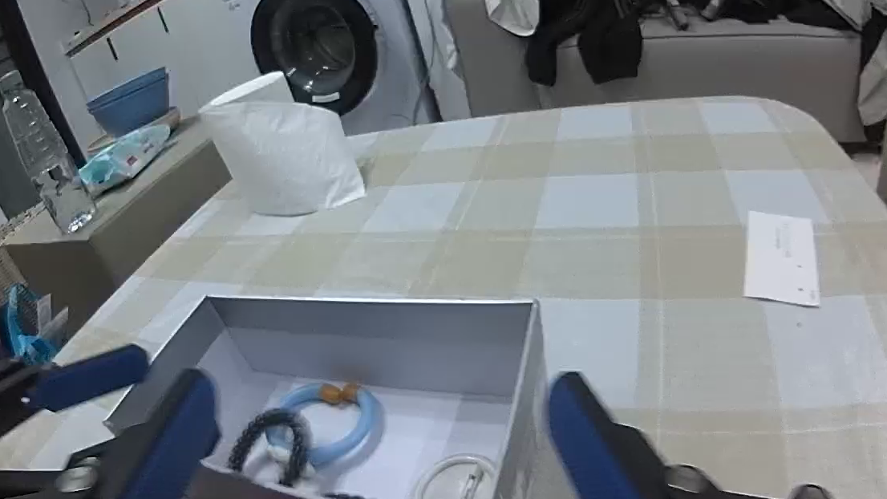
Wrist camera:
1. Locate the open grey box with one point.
(x=370, y=327)
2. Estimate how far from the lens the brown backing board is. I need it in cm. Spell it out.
not in the image
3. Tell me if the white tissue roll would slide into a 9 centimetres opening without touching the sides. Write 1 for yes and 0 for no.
0
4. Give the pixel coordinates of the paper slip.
(x=779, y=263)
